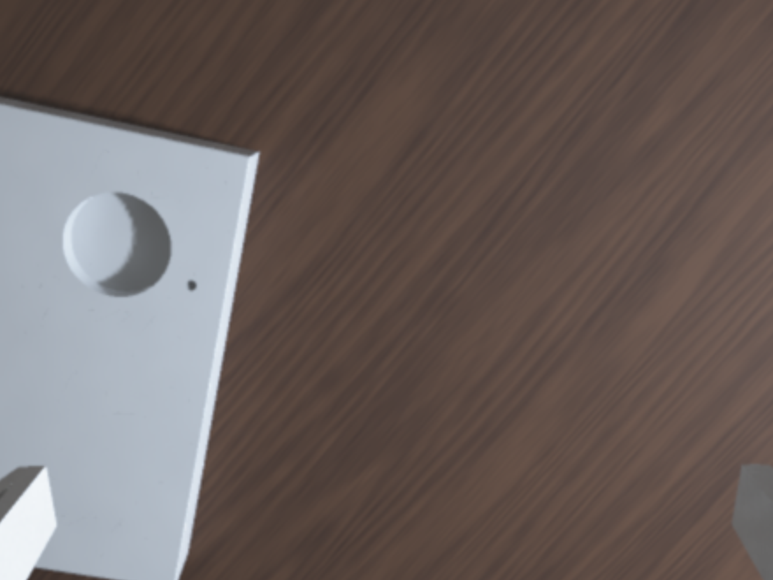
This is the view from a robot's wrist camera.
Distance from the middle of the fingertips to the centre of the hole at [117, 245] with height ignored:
0.097 metres
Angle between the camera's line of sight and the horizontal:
76°
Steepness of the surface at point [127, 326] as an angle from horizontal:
0°
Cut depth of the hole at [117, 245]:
0.009 metres
